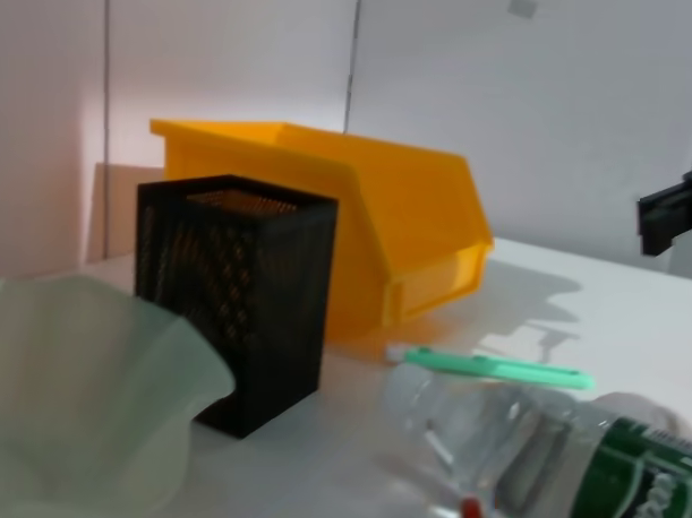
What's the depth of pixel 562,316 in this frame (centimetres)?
Approx. 55.2 centimetres.
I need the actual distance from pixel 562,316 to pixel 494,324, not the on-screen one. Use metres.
Approx. 0.073 metres.
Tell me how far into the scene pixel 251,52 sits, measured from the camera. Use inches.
Approx. 26.5 inches.
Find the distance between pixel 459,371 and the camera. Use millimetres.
Approx. 418 millimetres.
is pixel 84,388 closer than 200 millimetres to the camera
No.
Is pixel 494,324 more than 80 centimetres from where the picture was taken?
No.
